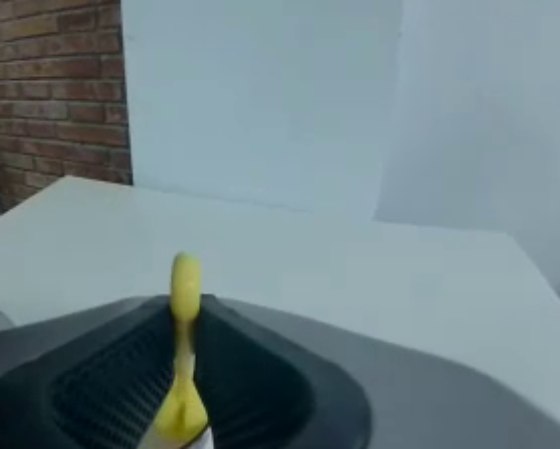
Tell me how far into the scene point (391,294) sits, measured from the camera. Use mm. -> About 342 millimetres
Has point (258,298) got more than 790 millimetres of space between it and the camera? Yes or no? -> No
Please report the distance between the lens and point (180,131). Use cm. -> About 42.5 centimetres
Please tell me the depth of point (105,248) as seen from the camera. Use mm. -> About 342 millimetres
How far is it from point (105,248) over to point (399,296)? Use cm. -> About 34.0 centimetres
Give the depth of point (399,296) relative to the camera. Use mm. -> About 340 millimetres
